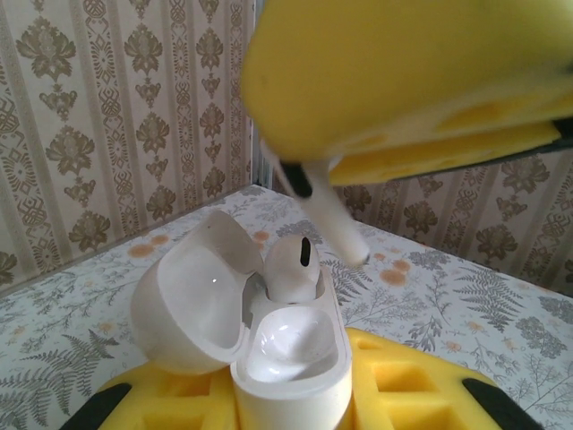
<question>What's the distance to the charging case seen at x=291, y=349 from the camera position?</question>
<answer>6 cm</answer>
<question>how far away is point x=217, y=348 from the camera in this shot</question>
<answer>5 cm</answer>
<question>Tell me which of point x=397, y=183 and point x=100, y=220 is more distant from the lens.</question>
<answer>point x=397, y=183</answer>
